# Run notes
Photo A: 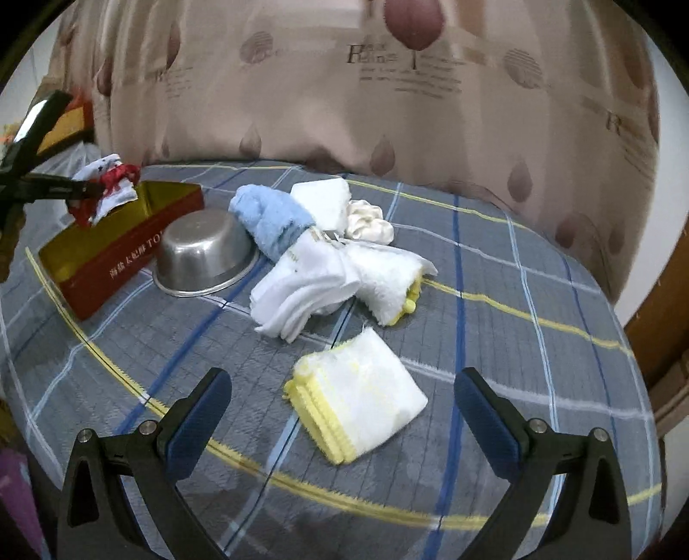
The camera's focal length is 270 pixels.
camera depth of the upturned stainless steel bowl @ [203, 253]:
22.1 centimetres
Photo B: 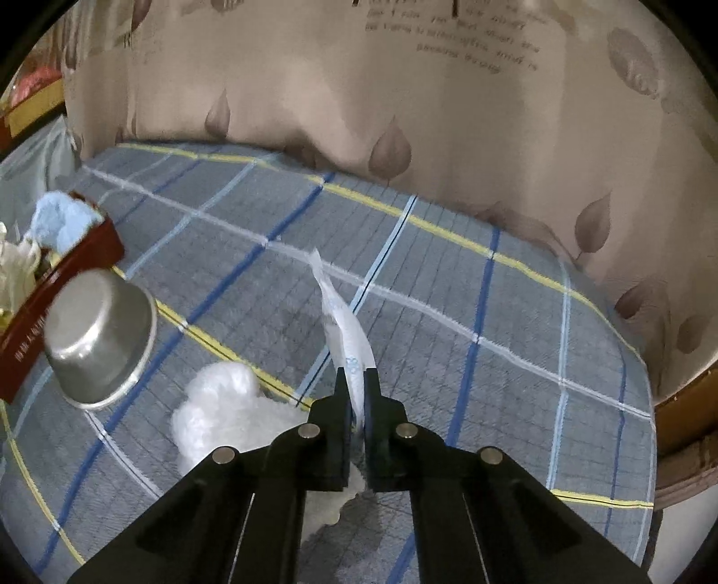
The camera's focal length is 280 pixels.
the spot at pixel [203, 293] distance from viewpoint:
20.1 centimetres
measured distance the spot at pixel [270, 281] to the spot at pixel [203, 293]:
5.8 centimetres
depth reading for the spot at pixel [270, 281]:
21.8 centimetres
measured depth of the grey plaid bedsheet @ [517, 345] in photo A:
21.4 centimetres
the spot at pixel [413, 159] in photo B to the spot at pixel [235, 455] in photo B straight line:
31.2 centimetres
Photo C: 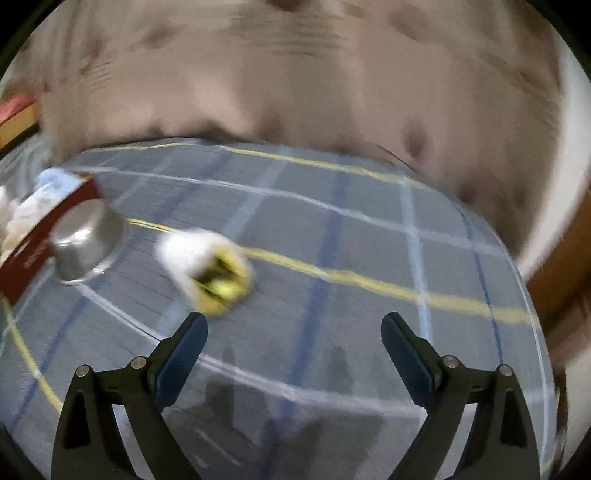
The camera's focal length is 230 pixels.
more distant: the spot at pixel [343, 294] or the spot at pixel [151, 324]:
the spot at pixel [343, 294]
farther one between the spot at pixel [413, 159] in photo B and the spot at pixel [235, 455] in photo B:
the spot at pixel [413, 159] in photo B
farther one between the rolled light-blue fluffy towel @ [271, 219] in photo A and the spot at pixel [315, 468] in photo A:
the rolled light-blue fluffy towel @ [271, 219] in photo A
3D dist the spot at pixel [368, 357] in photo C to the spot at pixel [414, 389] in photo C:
9.1 centimetres
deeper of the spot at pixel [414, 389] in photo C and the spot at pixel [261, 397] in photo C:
the spot at pixel [261, 397] in photo C
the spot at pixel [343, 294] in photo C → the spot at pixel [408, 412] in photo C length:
11.6 centimetres
